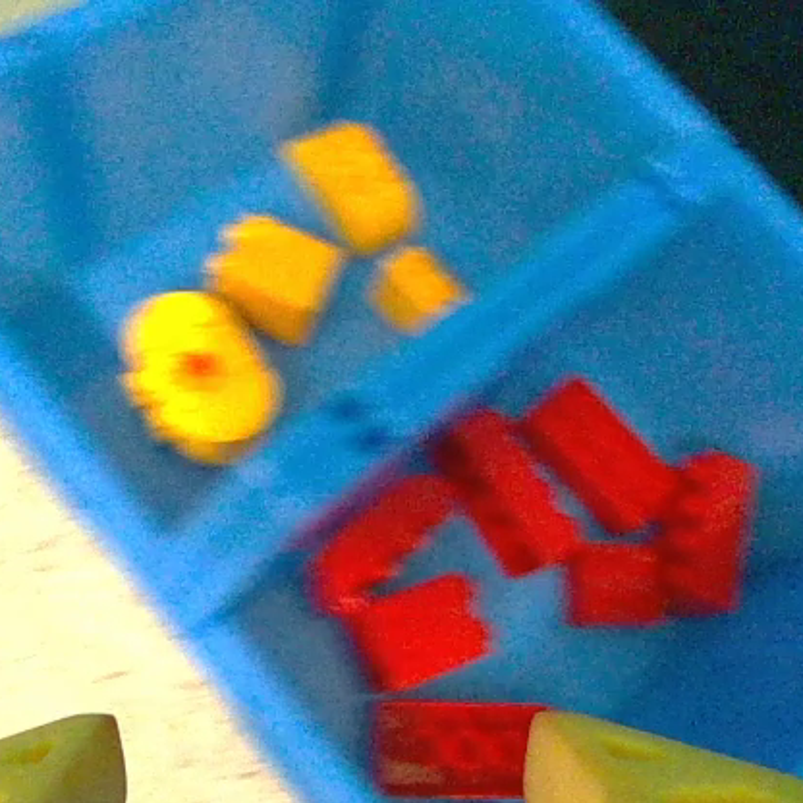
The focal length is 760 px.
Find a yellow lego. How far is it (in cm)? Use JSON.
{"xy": [342, 163], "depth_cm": 33.2}
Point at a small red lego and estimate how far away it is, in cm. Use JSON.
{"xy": [437, 747], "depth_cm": 26.1}
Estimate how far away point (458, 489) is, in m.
0.303
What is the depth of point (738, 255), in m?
0.261
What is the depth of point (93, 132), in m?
0.258
